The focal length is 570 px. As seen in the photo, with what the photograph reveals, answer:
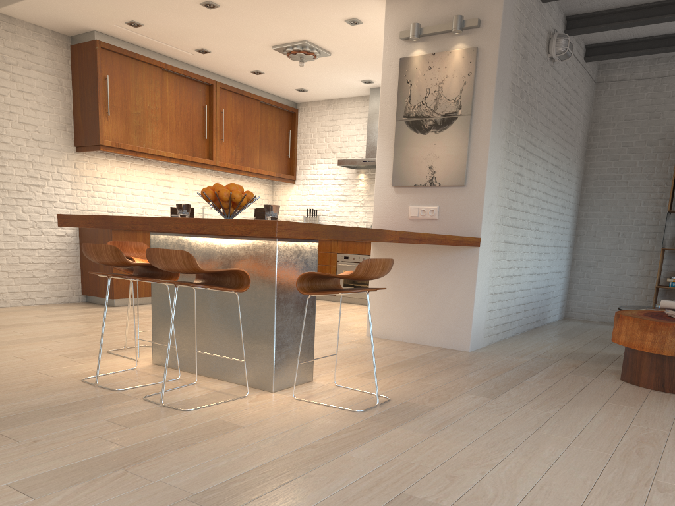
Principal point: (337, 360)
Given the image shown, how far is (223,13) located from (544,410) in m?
4.57

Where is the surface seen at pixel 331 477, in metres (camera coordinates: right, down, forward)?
(-0.02, 0.43, 2.09)

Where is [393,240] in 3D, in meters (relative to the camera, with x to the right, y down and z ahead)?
(0.33, -0.70, 3.37)

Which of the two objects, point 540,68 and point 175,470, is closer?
point 175,470

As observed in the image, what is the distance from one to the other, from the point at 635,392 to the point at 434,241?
1.59 meters

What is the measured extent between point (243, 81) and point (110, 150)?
2.27 metres

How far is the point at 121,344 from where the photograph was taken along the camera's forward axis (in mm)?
4307

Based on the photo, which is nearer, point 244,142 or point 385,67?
point 385,67

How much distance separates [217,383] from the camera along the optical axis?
10.9ft

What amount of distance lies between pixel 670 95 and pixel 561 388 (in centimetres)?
485

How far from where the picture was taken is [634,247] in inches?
271

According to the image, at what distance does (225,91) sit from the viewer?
739 centimetres

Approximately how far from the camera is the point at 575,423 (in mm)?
2897

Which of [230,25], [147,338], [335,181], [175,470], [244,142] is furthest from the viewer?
[335,181]

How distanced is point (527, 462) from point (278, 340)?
1.46 metres

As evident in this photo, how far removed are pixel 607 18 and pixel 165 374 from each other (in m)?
5.30

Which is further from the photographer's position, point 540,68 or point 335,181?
point 335,181

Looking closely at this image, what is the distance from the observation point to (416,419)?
283 cm

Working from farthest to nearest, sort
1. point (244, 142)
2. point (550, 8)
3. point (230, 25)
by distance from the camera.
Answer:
point (244, 142), point (230, 25), point (550, 8)

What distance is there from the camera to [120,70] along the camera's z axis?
6.14 m

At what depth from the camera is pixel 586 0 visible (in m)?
5.12

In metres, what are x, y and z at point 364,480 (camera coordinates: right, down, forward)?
(0.10, 0.44, 2.08)

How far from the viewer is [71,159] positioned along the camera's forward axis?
6274 mm
